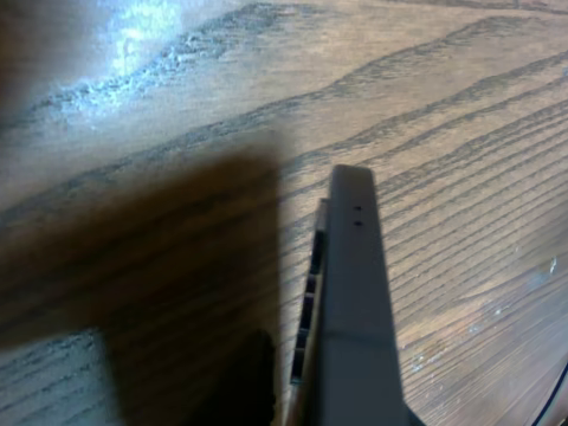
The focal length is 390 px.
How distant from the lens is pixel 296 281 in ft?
0.377

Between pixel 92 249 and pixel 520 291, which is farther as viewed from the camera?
pixel 520 291

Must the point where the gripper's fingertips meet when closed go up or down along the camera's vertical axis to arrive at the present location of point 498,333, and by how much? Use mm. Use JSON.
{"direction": "down", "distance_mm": 40}

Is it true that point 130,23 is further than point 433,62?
No

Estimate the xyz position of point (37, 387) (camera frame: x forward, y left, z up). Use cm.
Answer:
(8.4, 5.4, -3.8)

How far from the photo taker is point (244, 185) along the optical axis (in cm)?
9.2

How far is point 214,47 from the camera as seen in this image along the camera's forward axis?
0.076 metres

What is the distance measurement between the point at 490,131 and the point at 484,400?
0.722 feet

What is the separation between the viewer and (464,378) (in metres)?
0.227

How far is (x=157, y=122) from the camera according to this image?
0.250ft

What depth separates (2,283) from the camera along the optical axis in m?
0.073

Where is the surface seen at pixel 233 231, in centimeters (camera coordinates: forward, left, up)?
(9.6, 1.2, -0.5)

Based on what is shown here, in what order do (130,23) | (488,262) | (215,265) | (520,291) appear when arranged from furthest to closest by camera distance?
1. (520,291)
2. (488,262)
3. (215,265)
4. (130,23)

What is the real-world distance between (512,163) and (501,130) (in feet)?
0.075

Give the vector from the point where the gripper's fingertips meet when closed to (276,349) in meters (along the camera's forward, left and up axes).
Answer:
(0.027, 0.004, -0.010)

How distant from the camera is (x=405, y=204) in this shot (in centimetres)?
12.9

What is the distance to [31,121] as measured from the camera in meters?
0.065

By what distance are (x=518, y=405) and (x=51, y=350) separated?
0.385 m

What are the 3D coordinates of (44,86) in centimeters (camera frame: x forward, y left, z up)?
(6.4, 4.0, 2.1)

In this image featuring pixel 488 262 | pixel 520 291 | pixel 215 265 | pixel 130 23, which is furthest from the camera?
pixel 520 291

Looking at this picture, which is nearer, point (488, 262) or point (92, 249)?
point (92, 249)

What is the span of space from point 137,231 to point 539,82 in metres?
0.153

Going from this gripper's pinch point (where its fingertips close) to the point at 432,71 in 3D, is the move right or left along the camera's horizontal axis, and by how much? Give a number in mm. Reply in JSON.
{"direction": "right", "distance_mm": 42}

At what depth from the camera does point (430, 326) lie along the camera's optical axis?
0.175m

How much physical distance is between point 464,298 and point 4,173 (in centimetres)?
18.6

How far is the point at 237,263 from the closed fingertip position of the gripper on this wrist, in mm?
26
